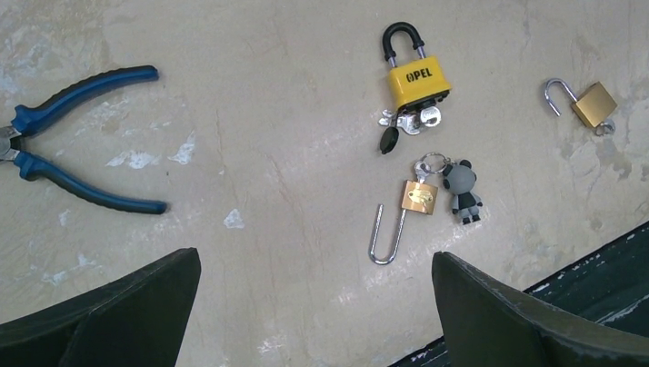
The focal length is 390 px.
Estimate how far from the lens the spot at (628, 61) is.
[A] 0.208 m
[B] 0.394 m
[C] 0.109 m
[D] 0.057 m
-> [B] 0.394 m
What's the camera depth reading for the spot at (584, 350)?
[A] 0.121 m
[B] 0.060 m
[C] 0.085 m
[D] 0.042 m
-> [B] 0.060 m
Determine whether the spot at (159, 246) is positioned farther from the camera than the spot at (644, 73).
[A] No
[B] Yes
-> [A] No
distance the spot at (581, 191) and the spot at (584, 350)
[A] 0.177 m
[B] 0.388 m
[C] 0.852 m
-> [B] 0.388 m
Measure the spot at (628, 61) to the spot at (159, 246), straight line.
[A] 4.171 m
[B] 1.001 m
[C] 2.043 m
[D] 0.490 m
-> [D] 0.490 m
